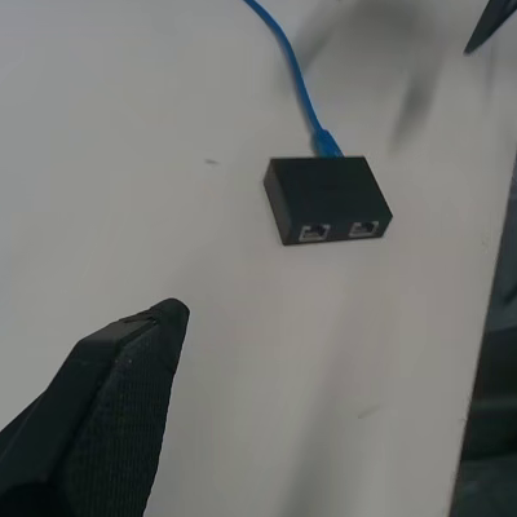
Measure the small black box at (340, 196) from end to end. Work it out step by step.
Actual size ≈ 5.6 cm
Opposite edges: (270, 202), (381, 194)
Apparent size = √((381 - 270)² + (202 - 194)²) = 111 px
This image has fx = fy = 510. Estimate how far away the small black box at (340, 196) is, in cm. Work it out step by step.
Depth = focal length · actual size / apparent size = 510 · 5.6 / 111 = 25.7 cm
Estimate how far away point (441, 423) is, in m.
0.217
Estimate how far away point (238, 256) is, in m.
0.236
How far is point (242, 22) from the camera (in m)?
0.342
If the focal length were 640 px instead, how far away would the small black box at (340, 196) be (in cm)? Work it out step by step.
Depth = focal length · actual size / apparent size = 640 · 5.6 / 111 = 32.3 cm
